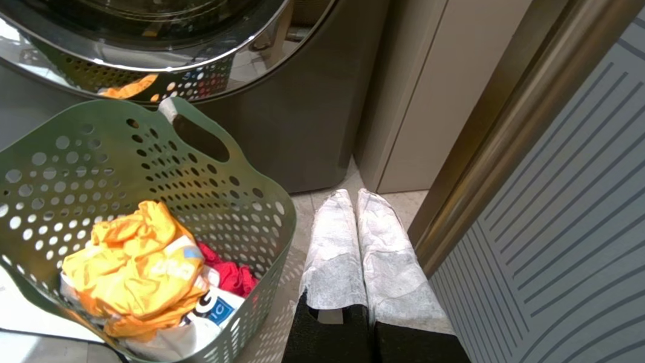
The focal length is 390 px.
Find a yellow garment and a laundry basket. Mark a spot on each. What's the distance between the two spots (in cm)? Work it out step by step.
Yellow garment: at (133, 275), depth: about 63.2 cm
Laundry basket: at (106, 159), depth: about 64.3 cm
Offset across the image: about 19.6 cm
Depth offset = 64.3 - 63.2 = 1.1 cm
Distance = sqrt(offset across the image^2 + depth offset^2) = sqrt(19.6^2 + 1.1^2) = 19.6 cm
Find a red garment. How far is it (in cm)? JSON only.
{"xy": [238, 281], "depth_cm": 66.8}
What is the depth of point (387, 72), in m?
0.71
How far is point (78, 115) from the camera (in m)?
0.57
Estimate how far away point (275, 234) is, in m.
0.60
